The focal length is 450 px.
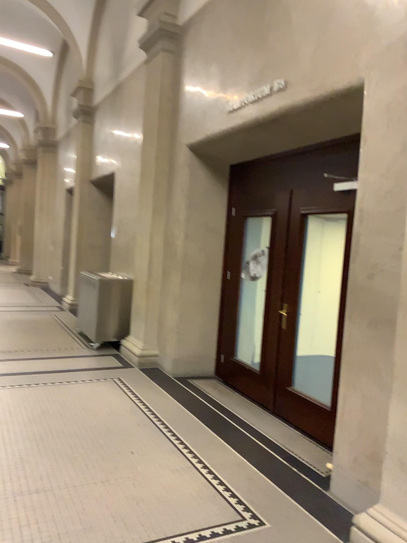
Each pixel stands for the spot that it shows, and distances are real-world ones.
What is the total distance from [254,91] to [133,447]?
318 centimetres

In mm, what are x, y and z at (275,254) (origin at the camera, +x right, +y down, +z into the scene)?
(726, -110, 4504)

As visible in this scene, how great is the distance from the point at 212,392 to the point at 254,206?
2.07 m

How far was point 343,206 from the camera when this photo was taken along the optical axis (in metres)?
3.75

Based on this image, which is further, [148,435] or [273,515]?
[148,435]

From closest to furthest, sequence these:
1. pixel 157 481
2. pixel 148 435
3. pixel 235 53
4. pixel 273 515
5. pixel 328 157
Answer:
pixel 273 515 → pixel 157 481 → pixel 148 435 → pixel 328 157 → pixel 235 53

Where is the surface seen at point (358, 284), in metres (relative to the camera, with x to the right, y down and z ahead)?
(0.99, 0.12, 2.87)

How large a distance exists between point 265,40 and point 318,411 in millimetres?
3267

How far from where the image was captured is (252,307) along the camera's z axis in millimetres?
4934

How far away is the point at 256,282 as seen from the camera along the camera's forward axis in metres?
4.89

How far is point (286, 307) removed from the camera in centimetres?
434

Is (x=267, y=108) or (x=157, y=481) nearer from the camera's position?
(x=157, y=481)

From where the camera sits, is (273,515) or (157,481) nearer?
(273,515)

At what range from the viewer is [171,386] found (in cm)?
497

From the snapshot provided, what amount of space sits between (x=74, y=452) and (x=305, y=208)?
2.81 meters

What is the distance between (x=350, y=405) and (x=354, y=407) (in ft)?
0.11

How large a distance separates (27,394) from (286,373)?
2.50 meters

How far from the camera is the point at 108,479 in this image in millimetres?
2967

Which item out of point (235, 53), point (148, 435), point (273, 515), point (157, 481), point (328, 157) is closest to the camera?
point (273, 515)

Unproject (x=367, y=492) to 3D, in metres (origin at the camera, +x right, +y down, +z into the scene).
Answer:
(1.00, 1.38, 2.76)

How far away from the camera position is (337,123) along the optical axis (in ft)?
11.6

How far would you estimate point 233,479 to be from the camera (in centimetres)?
309

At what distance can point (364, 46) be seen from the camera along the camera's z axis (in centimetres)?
291
